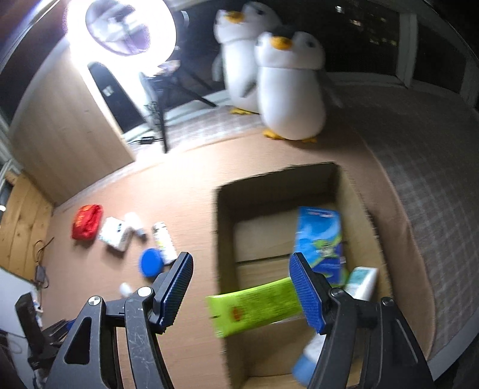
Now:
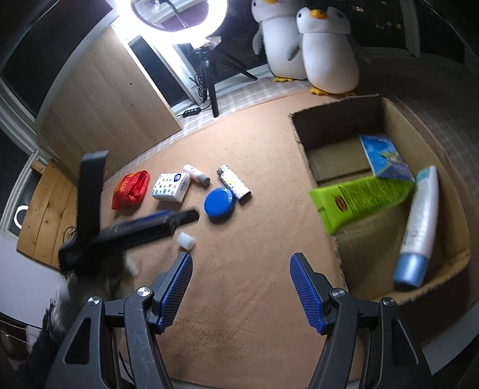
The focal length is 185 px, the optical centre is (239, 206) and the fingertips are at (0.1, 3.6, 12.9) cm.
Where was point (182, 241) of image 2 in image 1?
[122, 292]
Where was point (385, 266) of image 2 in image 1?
[288, 354]
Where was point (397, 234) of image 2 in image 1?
[307, 331]
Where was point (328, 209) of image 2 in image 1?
[222, 317]
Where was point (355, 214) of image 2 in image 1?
[249, 325]
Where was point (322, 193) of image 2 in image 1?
[219, 300]
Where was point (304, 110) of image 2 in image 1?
[234, 181]
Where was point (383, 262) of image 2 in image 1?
[287, 351]
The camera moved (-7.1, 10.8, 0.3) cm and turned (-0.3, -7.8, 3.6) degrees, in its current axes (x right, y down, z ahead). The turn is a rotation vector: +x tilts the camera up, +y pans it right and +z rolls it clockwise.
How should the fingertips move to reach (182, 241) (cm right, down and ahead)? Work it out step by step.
Match in image 1: (122, 292)
Lens distortion: too large to triangulate
Depth by eye ≈ 28.3 cm
Right of the camera ≈ -9.1 cm
Down from the camera ≈ 5.6 cm
From the fingertips = (right, down, depth) - fingertips = (-9.1, 5.6, 28.3) - (0.1, 3.6, 12.9) = (-9.2, 2.0, 15.4) cm
Between the fingers? no
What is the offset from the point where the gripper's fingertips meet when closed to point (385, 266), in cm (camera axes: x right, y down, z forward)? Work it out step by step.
Match in image 1: (288, 354)
Lens distortion: too large to triangulate
Depth by eye ≈ 15.6 cm
Right of the camera ≈ 16.8 cm
Down from the camera ≈ 7.0 cm
From the fingertips = (right, down, depth) - fingertips = (16.8, 7.0, 15.6) - (0.1, 3.6, 12.9) = (16.7, 3.4, 2.7) cm
Between the fingers? no
